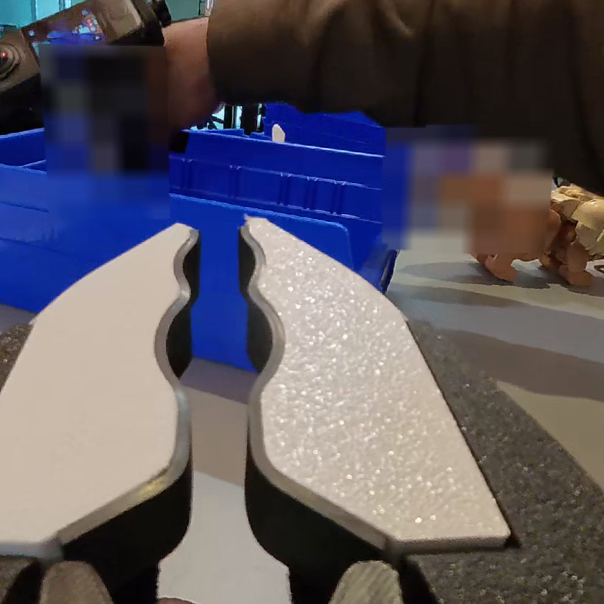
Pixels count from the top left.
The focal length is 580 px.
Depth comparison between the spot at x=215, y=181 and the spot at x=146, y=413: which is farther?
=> the spot at x=215, y=181
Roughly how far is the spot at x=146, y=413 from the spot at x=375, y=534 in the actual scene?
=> approx. 1.3 inches
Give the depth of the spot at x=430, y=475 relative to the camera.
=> approx. 2.9 inches
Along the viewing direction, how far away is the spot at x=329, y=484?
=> approx. 2.8 inches
